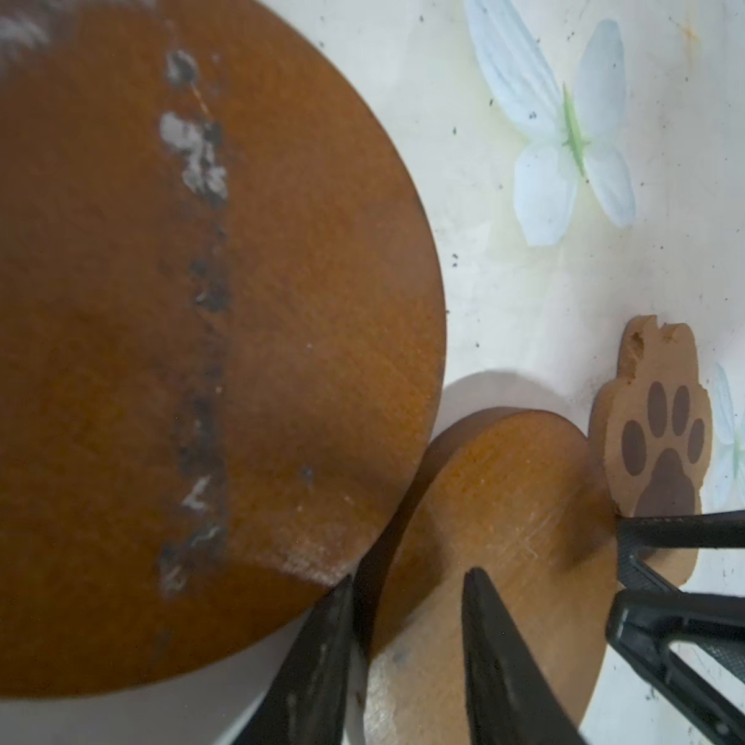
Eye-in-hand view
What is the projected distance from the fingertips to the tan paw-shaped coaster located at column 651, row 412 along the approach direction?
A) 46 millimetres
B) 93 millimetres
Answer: B
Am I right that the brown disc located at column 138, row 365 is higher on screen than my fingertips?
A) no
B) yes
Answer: B
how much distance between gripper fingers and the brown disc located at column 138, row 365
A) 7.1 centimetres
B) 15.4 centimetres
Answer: A
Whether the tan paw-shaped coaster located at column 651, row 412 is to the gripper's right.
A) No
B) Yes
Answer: B
